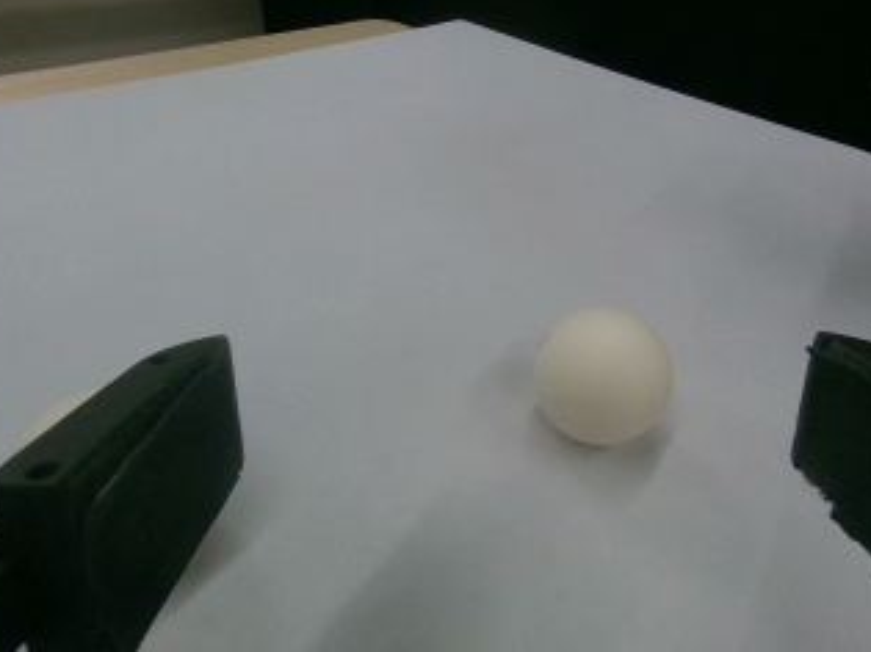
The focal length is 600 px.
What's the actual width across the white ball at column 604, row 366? 0.037 m
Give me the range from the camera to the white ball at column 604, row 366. 0.162 m
